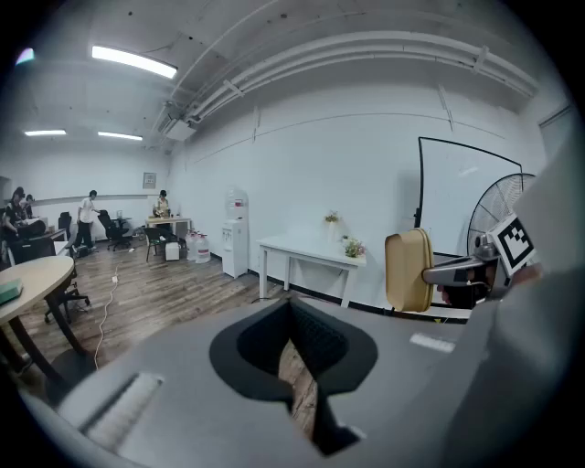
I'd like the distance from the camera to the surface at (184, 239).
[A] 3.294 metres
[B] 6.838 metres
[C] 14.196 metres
[A]
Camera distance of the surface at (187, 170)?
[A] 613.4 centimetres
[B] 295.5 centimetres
[B]
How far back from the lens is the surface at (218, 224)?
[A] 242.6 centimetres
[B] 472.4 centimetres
[A]
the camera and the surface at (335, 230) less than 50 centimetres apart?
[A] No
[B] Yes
[A]
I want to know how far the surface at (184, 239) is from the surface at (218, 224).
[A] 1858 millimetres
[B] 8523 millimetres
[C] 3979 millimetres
[A]
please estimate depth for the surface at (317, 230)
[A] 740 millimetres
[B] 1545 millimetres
[B]
